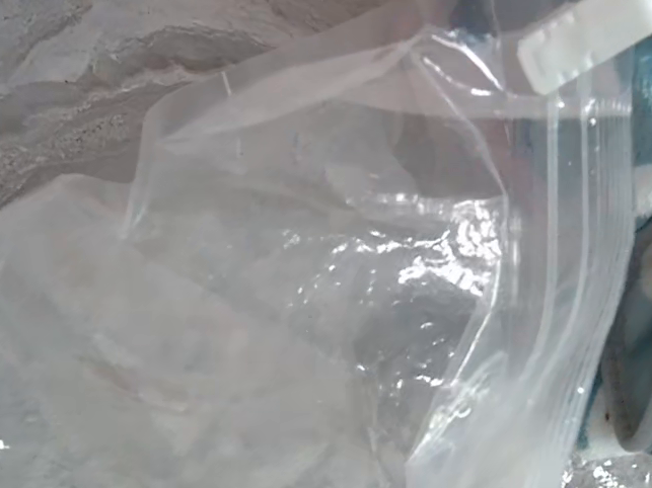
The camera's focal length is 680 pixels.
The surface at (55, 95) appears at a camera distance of 40 cm.
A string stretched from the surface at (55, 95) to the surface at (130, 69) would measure 5 cm.
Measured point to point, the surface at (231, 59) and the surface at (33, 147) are 14 cm apart.
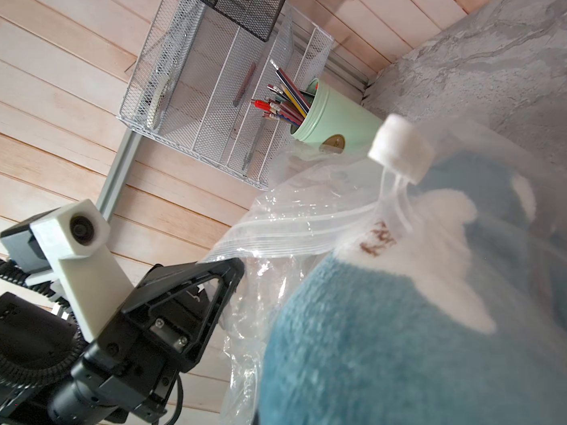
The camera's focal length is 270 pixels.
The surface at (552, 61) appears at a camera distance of 26 cm.
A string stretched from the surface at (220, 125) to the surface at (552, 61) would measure 49 cm.
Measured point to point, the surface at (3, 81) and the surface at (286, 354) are 74 cm apart.
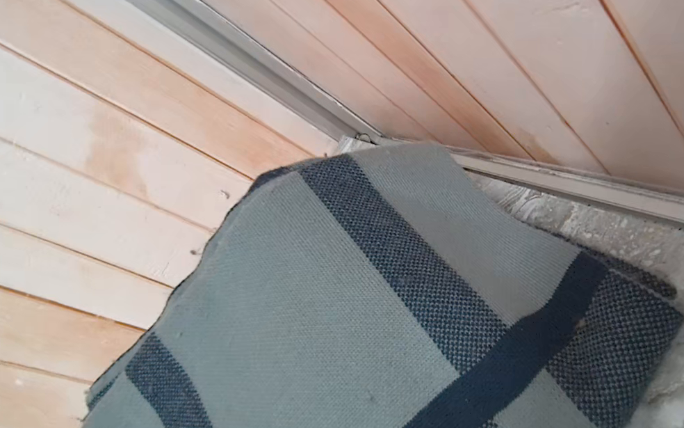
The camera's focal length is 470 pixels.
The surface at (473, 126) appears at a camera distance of 34 cm.
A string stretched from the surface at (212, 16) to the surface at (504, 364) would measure 39 cm.
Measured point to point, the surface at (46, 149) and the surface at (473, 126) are 38 cm apart.
